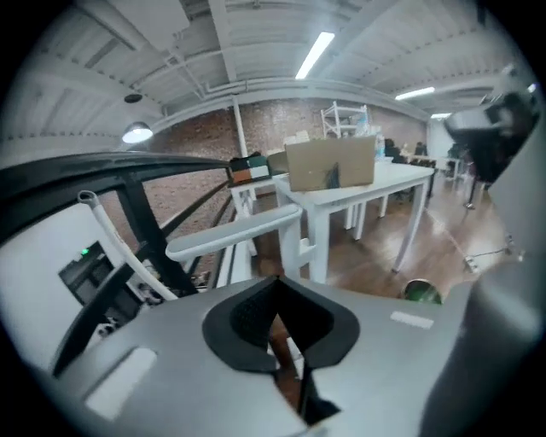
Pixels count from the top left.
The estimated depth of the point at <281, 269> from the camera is 1.099 metres.
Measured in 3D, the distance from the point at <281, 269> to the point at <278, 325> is 0.484 metres.
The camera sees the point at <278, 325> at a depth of 0.667 metres.
